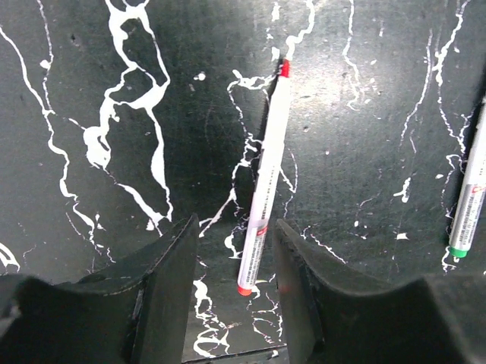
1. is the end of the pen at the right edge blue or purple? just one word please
green
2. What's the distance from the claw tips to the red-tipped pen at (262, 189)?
Approx. 22 millimetres
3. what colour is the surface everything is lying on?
it's black with white marble-like veins.
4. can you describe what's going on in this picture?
a white pen with red ends lies on a dark, marble-patterned surface, with its lower part between two black gripper fingers. another white pen with a green end is partly visible at the right edge.
